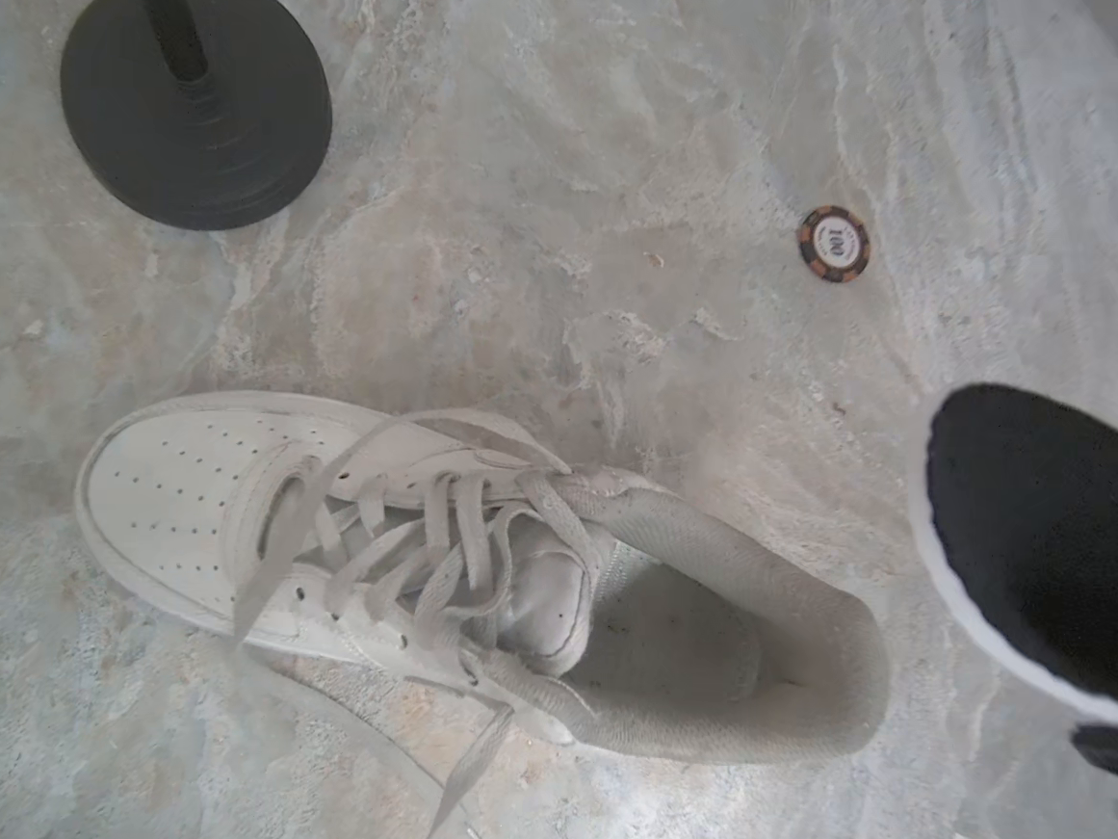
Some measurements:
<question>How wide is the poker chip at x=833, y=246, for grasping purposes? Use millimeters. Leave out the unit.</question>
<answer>40</answer>
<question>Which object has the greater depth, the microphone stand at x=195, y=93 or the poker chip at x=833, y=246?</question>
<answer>poker chip</answer>
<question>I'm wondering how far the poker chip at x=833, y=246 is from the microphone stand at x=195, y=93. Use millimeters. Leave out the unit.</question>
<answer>313</answer>
